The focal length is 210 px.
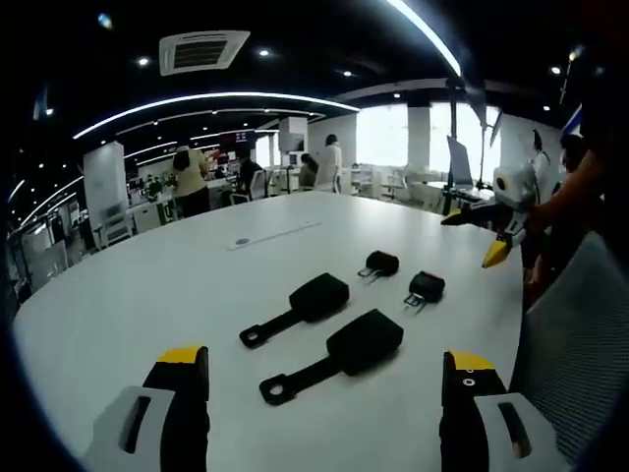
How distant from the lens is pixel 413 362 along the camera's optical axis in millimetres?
185

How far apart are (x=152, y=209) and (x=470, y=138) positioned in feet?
17.671

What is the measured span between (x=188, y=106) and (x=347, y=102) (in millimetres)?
4068

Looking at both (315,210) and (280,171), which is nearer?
(315,210)

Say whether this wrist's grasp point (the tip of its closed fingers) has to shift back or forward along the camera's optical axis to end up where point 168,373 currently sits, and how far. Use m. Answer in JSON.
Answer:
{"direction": "back", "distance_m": 0.054}

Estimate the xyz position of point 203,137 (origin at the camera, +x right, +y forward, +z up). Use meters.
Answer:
(-3.672, 4.822, 3.536)

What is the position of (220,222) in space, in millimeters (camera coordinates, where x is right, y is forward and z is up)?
(-383, 695, 112)

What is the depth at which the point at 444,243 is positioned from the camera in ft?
1.545

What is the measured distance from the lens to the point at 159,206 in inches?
81.70

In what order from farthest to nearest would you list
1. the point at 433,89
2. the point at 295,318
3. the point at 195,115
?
the point at 195,115
the point at 433,89
the point at 295,318

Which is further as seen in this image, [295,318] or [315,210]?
[315,210]

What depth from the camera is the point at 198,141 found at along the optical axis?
484.8 cm

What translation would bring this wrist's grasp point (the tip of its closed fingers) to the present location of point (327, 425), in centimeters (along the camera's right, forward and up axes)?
(-0.1, 1.5, -8.7)

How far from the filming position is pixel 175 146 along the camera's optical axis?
14.398 feet

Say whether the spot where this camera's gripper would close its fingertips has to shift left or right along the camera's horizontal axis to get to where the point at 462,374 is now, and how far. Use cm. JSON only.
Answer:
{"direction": "right", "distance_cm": 6.2}

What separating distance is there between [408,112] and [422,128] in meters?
0.551

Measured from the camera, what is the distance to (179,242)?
531 millimetres

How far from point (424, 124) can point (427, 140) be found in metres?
0.393

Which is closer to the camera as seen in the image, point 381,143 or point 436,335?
point 436,335

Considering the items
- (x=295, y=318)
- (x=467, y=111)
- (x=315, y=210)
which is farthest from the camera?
(x=467, y=111)

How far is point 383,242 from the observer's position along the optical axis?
0.483 metres

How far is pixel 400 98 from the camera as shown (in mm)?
3720

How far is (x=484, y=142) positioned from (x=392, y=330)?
1922mm

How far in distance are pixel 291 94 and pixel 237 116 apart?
1.955 m

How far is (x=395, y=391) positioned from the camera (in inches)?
6.16

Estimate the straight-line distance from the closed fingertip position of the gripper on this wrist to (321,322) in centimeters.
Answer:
14.0

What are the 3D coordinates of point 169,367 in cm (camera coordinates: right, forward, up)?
(-7.2, 6.6, -5.3)
